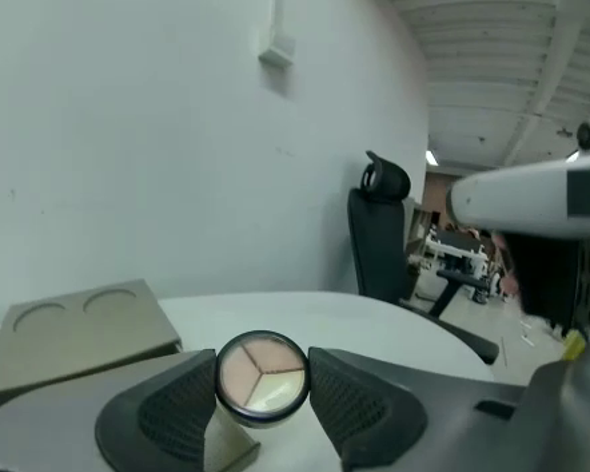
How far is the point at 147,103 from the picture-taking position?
27.4 cm

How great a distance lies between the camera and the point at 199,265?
16.49 inches

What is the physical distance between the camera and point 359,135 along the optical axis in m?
0.79

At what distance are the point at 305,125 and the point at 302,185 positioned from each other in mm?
178

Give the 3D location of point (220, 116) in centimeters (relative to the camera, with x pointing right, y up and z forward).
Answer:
(-15.0, 26.0, 38.5)

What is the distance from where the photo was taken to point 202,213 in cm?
40.2

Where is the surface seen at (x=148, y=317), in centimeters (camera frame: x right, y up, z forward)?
(-19.5, -10.9, 21.4)

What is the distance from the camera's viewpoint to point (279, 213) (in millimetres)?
564

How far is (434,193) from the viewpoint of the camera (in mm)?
4047

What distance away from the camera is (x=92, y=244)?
0.25 meters

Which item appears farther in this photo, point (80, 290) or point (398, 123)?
point (398, 123)

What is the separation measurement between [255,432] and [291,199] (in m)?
0.54

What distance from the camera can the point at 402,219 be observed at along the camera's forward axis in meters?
0.92

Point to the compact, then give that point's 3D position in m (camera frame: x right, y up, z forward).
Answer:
[262,379], at (-0.013, -0.066, 0.078)

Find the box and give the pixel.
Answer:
(74, 333)

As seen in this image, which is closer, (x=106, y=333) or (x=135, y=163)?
(x=106, y=333)

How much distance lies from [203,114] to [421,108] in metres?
1.86

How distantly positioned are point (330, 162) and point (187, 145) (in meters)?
0.47

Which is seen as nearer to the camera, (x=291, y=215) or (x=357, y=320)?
(x=357, y=320)
